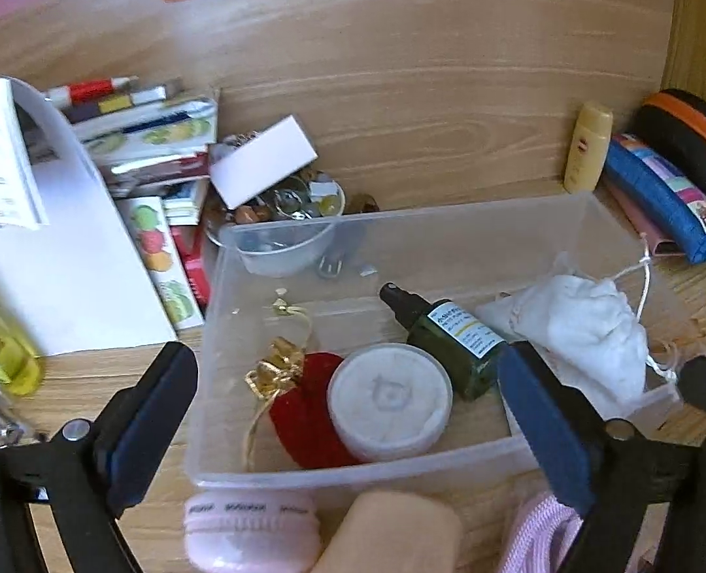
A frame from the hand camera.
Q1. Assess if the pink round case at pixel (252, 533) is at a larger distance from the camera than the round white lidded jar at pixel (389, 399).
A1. No.

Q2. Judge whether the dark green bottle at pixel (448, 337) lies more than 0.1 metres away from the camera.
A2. Yes.

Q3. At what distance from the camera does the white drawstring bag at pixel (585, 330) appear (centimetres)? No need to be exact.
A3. 17

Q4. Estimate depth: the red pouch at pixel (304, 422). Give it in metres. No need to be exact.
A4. 0.20

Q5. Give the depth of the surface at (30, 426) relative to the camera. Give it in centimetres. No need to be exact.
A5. 21

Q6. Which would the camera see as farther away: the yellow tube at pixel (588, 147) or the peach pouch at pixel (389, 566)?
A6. yellow tube

